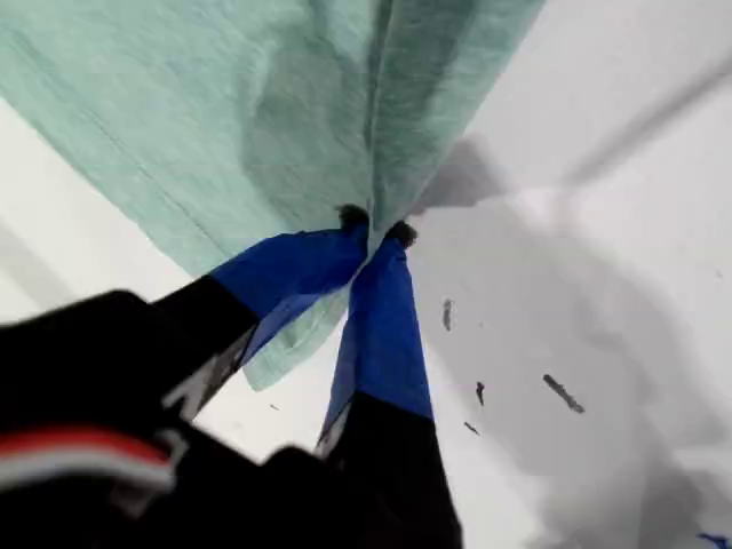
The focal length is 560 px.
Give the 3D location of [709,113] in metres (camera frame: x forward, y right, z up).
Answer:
(0.114, 0.070, 0.033)

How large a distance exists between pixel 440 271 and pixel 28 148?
15.5 cm

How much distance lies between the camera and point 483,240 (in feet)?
0.499

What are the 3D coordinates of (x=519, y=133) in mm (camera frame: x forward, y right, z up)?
(131, 37, 33)

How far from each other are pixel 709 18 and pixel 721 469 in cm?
12.7

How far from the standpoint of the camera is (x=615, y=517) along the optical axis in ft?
0.631

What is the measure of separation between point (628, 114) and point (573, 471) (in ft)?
0.399

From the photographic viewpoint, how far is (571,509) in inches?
7.83

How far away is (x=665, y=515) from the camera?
0.184m

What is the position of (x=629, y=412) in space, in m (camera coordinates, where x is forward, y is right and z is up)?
(0.165, 0.078, -0.040)

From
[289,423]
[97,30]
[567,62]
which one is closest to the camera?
[567,62]

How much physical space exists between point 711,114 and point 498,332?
0.258ft

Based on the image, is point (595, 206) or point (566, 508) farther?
point (566, 508)

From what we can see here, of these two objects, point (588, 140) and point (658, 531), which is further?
point (658, 531)

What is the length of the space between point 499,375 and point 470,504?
2.81 inches

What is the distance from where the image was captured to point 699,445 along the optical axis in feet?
0.535

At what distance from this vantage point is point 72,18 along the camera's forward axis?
0.541 ft

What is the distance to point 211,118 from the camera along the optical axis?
0.542 feet

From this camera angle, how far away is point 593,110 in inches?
4.80

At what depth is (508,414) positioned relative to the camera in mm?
185

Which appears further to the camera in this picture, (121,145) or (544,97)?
(121,145)

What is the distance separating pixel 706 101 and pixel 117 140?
166 mm

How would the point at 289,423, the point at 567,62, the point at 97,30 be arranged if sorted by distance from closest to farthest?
the point at 567,62
the point at 97,30
the point at 289,423
